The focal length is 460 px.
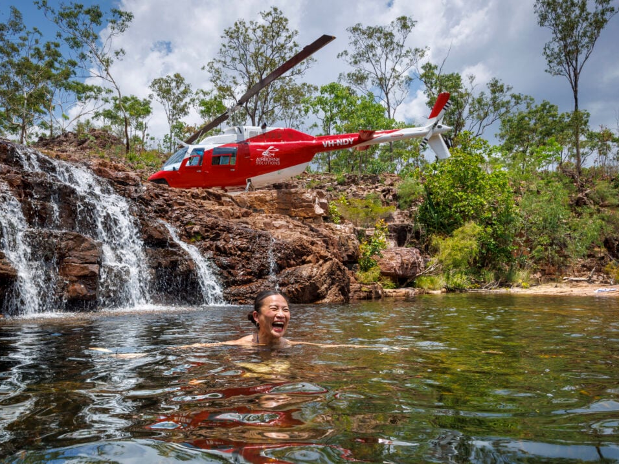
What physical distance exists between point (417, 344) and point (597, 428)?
9.43 ft

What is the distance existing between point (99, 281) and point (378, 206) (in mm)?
15645

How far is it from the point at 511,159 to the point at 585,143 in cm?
907

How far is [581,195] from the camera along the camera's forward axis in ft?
95.9

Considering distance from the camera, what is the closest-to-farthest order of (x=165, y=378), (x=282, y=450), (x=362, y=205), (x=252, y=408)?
(x=282, y=450) → (x=252, y=408) → (x=165, y=378) → (x=362, y=205)

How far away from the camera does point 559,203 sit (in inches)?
988

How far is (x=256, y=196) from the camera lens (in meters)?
19.2

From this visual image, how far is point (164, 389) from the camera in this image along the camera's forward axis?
290 cm

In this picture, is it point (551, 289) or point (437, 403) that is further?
point (551, 289)

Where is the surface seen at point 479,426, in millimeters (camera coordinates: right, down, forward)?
(781, 893, 2120)

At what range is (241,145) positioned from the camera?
17.6 meters

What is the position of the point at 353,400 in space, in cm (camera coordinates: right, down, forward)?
(25, 96, 260)

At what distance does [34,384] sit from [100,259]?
776cm

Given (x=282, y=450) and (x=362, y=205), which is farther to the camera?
(x=362, y=205)

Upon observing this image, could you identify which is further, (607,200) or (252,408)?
(607,200)

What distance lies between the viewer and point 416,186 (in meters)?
25.3

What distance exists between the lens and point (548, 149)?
28937 millimetres

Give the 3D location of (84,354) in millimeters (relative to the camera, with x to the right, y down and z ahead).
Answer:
(-2132, 1159, 4301)

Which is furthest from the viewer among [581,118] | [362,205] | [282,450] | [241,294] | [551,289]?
[581,118]

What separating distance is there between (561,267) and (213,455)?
81.6 ft

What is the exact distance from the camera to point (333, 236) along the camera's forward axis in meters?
16.2

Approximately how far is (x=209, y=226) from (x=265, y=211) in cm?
504

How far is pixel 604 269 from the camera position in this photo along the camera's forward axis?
885 inches
